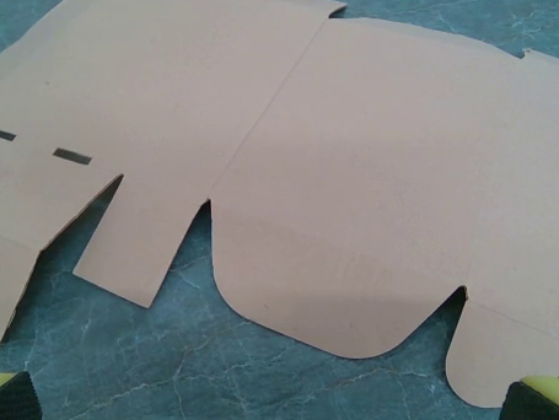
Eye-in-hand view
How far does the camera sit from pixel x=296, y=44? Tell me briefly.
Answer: In camera coordinates, pixel x=296, y=44 has a depth of 25.8 centimetres.
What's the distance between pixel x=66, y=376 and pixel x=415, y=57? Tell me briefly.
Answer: From pixel x=66, y=376 to pixel x=415, y=57 it is 22.3 centimetres.
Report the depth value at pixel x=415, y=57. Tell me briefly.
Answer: The distance from the camera to pixel x=415, y=57 is 25.9 centimetres.
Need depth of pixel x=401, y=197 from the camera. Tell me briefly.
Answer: Pixel x=401, y=197 has a depth from the camera of 19.8 centimetres.
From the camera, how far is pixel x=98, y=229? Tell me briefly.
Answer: From the lens, pixel x=98, y=229 is about 19.4 centimetres away.
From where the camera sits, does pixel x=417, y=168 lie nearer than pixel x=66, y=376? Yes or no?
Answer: no
